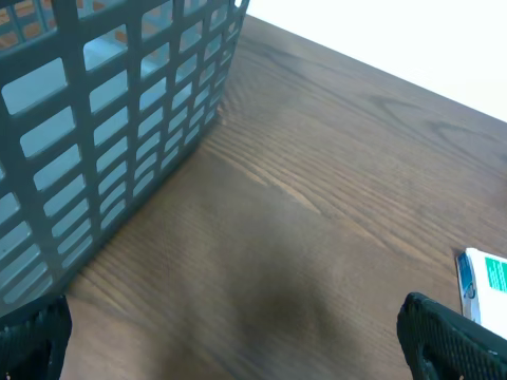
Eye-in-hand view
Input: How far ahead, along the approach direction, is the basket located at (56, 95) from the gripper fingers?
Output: 2.5 in along the approach axis.
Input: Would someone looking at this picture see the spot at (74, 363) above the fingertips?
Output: No.
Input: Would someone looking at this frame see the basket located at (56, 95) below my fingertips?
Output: No.
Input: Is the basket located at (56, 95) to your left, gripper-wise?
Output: Yes
